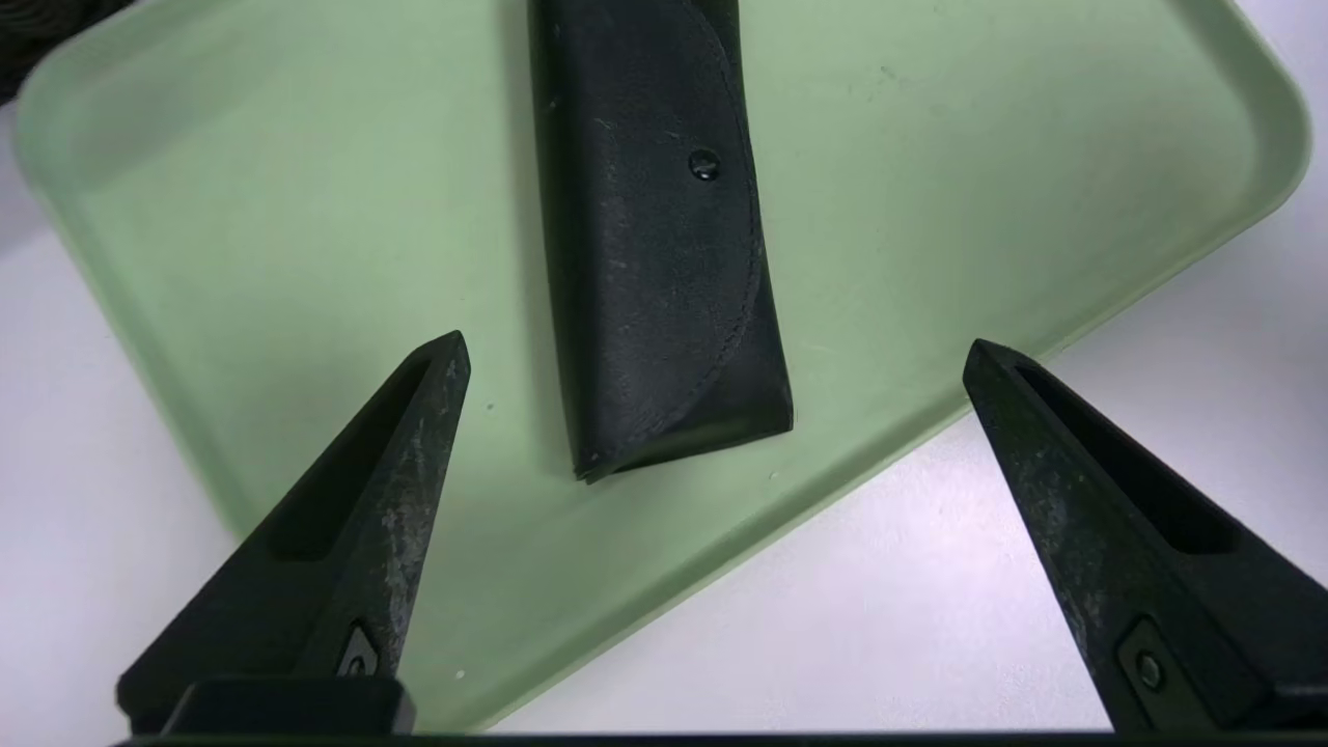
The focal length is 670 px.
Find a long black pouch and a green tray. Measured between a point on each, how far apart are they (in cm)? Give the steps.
Long black pouch: pixel (653, 229), depth ≈ 19.2 cm
Green tray: pixel (259, 259), depth ≈ 22.9 cm
Difference in the image plane ≈ 13.6 cm
Depth difference = 22.9 - 19.2 = 3.7 cm
Total distance = √(difference in the image plane² + depth difference²) = √(13.6² + 3.7²) = 14.1 cm
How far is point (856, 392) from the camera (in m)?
0.227
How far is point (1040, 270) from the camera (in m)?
0.232
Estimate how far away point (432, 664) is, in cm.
21.7
